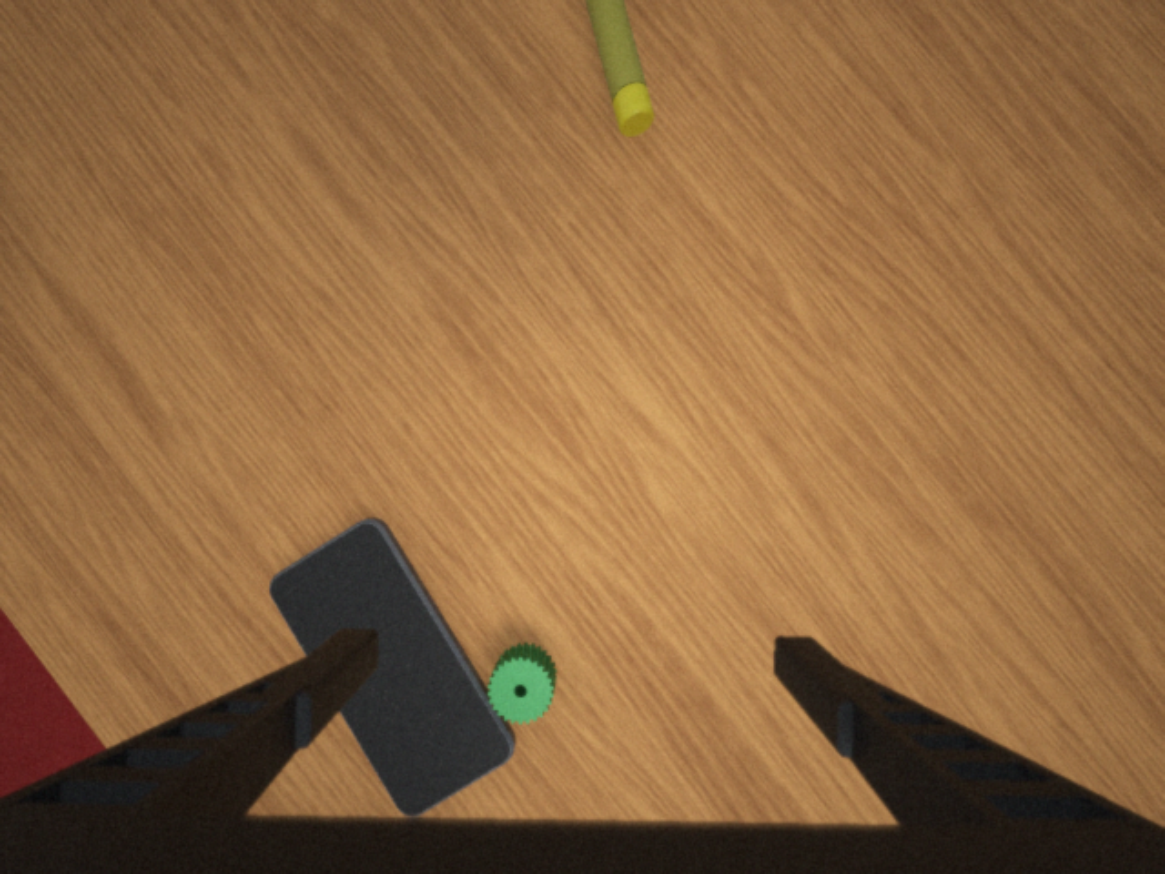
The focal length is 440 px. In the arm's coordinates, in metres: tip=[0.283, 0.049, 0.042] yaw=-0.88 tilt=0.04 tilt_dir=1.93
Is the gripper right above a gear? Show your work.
Gear: pixel (528, 672)
Going straight down, the gripper lands at: (586, 540)
Gap right in the picture ≈ -0.028 m
Gap up in the picture ≈ -0.062 m
Picture right, in the arm's axes = (cos(yaw), sin(yaw)) = (cos(-0.88), sin(-0.88)) = (0.637, -0.771)
Picture up, in the arm's axes = (-sin(yaw), cos(yaw)) = (0.771, 0.637)
Move = gap right × picture right + gap up × picture up = -0.028 × (0.637, -0.771) + (-0.062) × (0.771, 0.637) = (-0.066, -0.018) m
Target = tip + move = (0.283, 0.049) + (-0.066, -0.018) = (0.217, 0.031) m
Distance to move = √((-0.066)² + (-0.018)²) = 0.068 m
Lined up (within 0.02 m)? 0.068 ≥ 0.02, so no
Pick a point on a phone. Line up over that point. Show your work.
Phone: pixel (419, 676)
Going straight down, the gripper lands at: (586, 540)
Gap right in the picture ≈ -0.086 m
Gap up in the picture ≈ -0.071 m
Picture right, in the arm's axes = (cos(yaw), sin(yaw)) = (cos(-0.88), sin(-0.88)) = (0.637, -0.771)
Picture up, in the arm's axes = (-sin(yaw), cos(yaw)) = (0.771, 0.637)
Move = gap right × picture right + gap up × picture up = -0.086 × (0.637, -0.771) + (-0.071) × (0.771, 0.637) = (-0.110, 0.021) m
Target = tip + move = (0.283, 0.049) + (-0.110, 0.021) = (0.173, 0.070) m
Distance to move = √((-0.110)² + 0.021²) = 0.112 m
Already lined up (within 0.02 m)? 0.112 ≥ 0.02, so no
